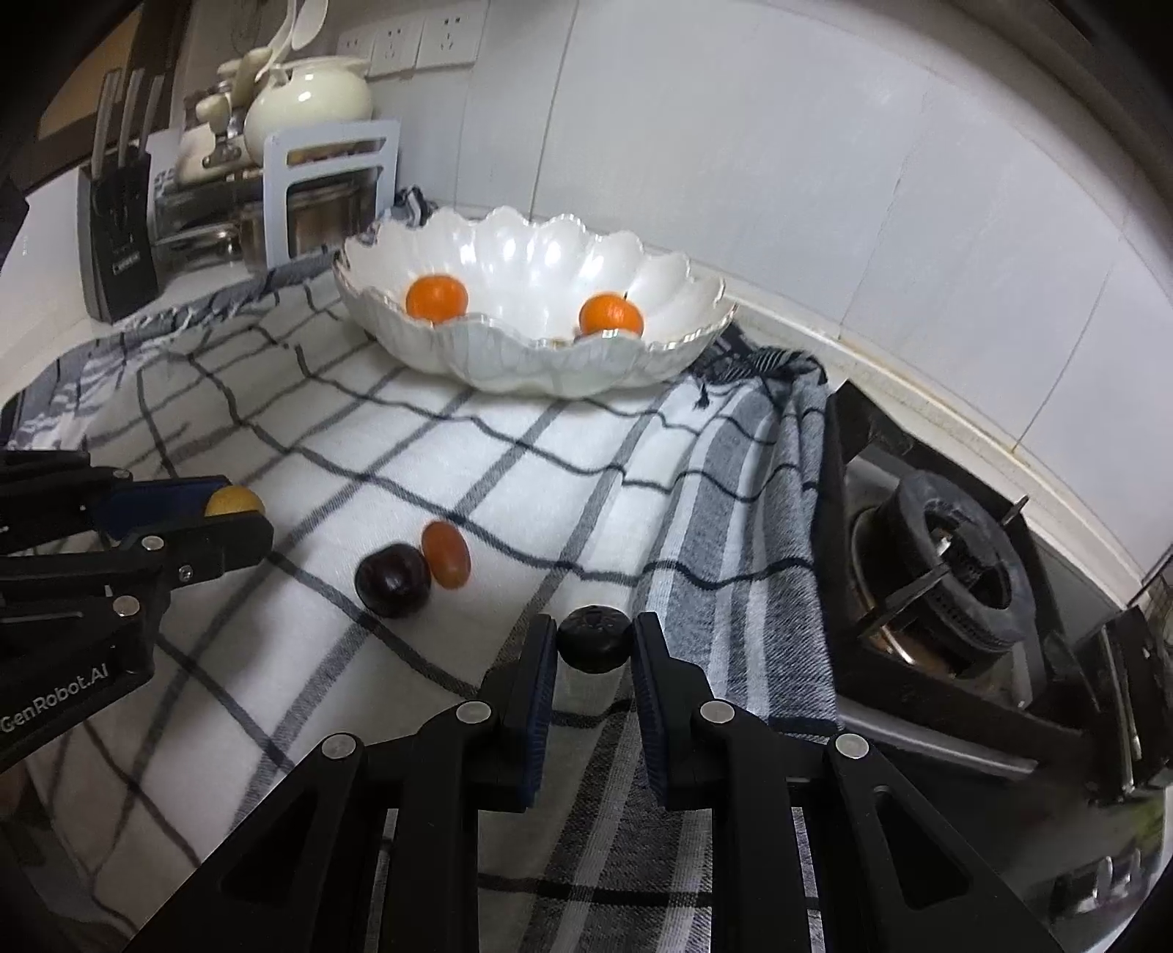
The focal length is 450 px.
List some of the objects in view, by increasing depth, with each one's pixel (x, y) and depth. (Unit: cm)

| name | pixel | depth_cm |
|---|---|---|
| plaid cloth | [689, 503] | 20.9 |
| stainless steel pot | [320, 217] | 35.5 |
| white scalloped bowl | [528, 284] | 37.8 |

